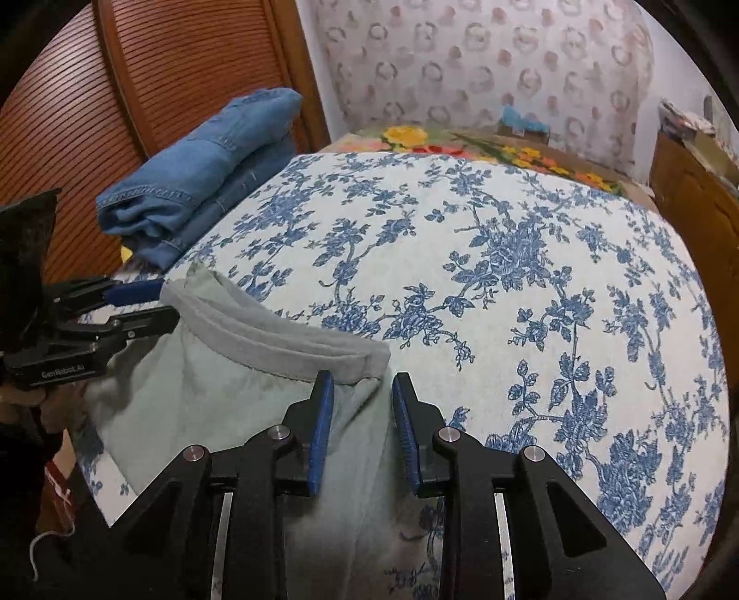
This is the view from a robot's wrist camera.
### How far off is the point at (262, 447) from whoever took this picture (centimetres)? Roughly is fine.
7 centimetres

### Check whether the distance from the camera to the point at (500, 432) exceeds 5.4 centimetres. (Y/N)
Y

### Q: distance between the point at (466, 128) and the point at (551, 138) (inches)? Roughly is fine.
24 inches

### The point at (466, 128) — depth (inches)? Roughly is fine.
62 inches

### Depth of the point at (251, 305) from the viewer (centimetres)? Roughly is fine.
18 centimetres

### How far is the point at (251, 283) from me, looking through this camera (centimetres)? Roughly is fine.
21 centimetres

